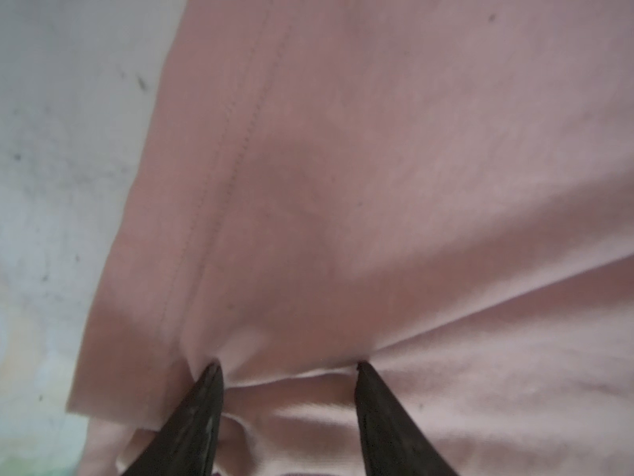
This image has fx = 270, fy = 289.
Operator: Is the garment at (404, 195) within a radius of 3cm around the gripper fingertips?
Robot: no
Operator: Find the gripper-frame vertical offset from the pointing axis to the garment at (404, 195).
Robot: 6.0cm up
